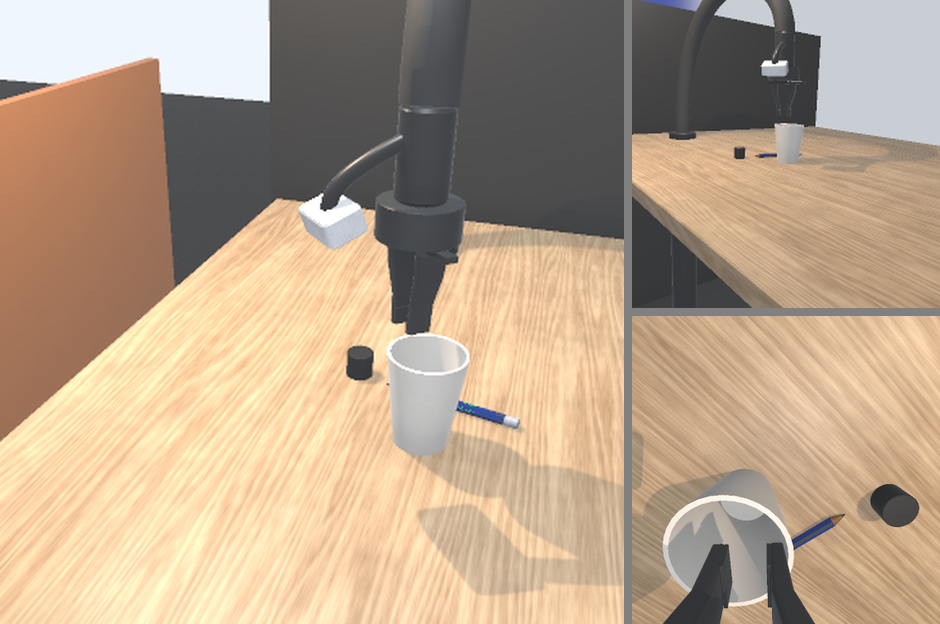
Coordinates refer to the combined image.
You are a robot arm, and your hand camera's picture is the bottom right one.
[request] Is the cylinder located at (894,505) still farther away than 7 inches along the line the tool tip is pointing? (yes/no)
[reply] no
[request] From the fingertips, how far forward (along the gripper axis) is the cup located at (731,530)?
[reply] 9.2 centimeters
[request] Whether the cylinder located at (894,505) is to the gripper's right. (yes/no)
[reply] yes
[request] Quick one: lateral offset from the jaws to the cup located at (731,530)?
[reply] left by 2.2 centimeters
